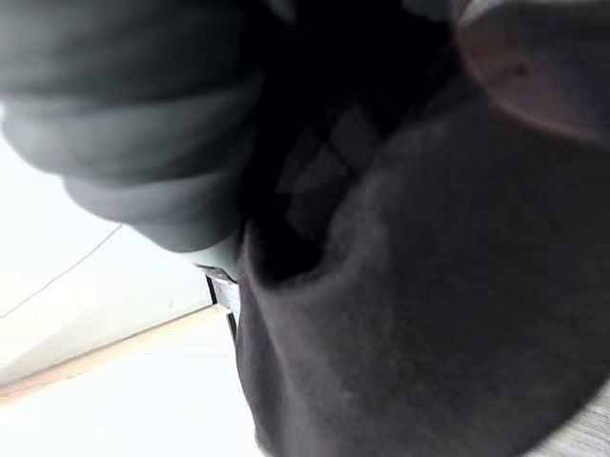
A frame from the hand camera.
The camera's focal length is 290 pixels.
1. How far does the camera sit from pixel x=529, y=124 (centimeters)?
The camera is 7.3 centimeters from pixel x=529, y=124.
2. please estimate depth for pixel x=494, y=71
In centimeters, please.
Depth: 8.3 centimeters.
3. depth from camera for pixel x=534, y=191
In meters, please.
It's roughly 0.059 meters from the lens.
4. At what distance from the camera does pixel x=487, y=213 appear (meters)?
Its depth is about 0.063 meters.
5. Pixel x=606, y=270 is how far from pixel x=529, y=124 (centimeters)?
Somewhere around 4.3 centimeters.
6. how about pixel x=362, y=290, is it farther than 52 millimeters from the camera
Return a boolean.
true
